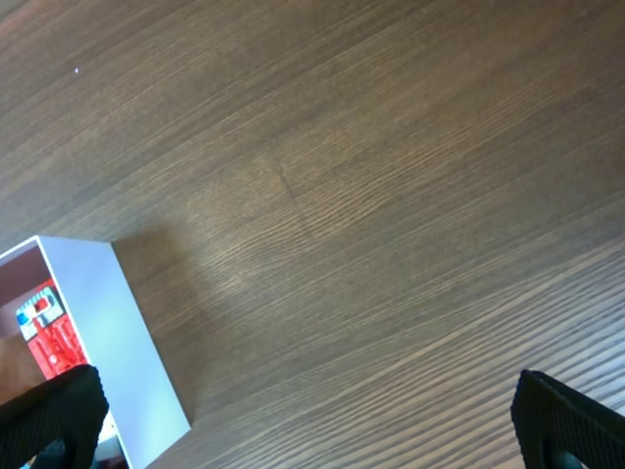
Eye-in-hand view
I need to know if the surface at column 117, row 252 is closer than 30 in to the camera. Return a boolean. True
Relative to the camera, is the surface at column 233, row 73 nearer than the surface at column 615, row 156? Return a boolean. False
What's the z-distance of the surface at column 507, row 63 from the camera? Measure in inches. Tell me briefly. It's roughly 14 in from the lens.
